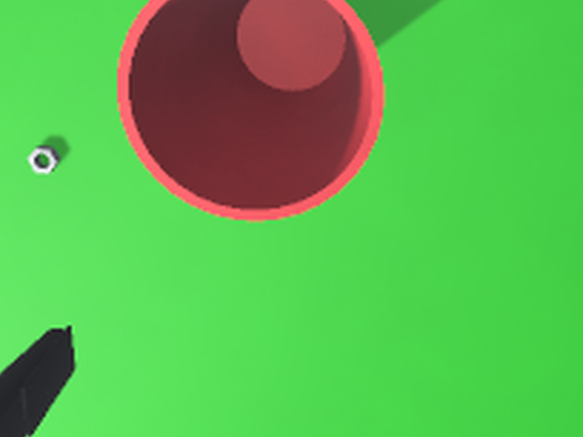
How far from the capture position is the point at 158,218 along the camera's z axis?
32.8cm

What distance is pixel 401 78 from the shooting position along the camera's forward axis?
297mm

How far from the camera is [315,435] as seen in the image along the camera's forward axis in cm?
35.8

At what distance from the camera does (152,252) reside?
1.094 feet

